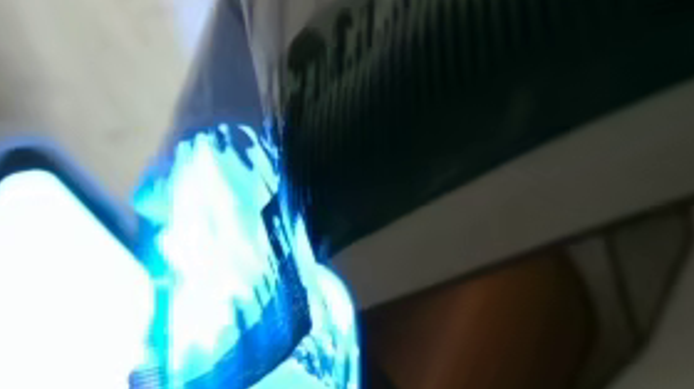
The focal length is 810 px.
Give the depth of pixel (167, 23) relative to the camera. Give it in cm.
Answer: Approx. 24.5 centimetres
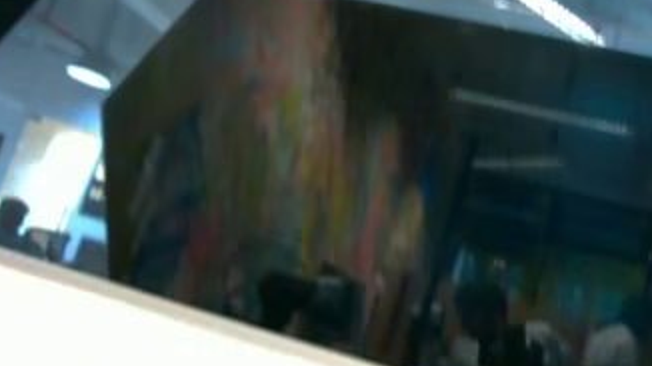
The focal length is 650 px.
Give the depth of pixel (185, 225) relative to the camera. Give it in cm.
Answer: Approx. 80.7 centimetres
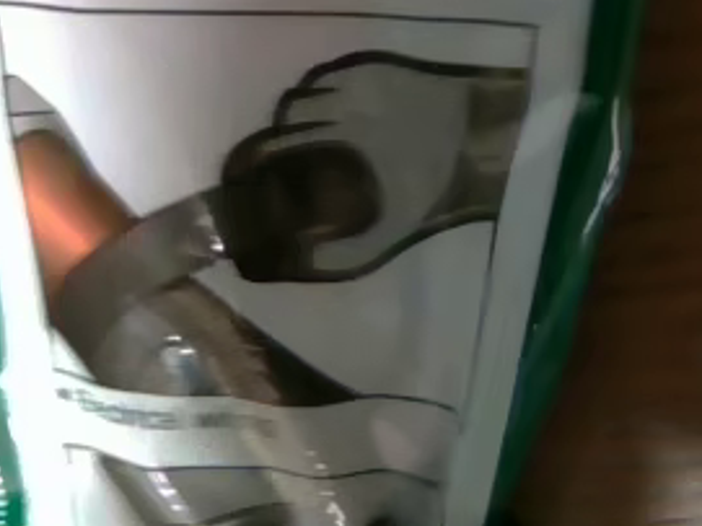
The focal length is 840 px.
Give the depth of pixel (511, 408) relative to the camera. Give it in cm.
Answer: Approx. 9.7 centimetres
